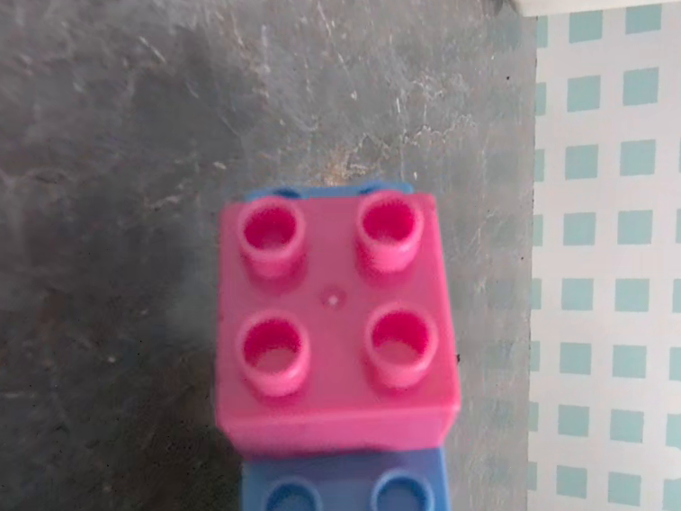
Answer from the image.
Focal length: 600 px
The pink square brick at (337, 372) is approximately 3 cm in width.
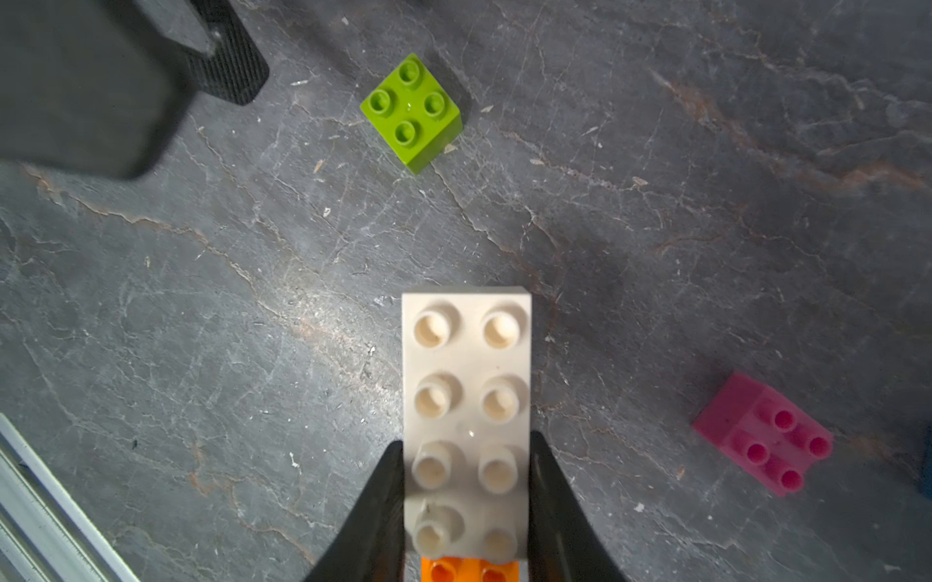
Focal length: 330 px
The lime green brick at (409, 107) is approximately 3 cm in width.
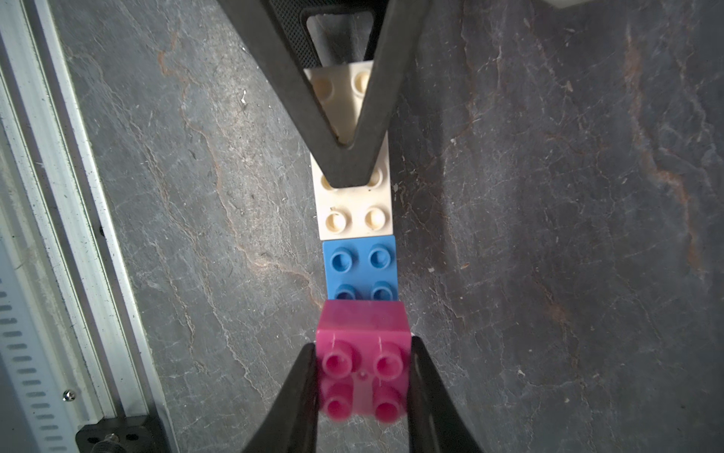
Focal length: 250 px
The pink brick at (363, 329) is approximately 3 cm in width.
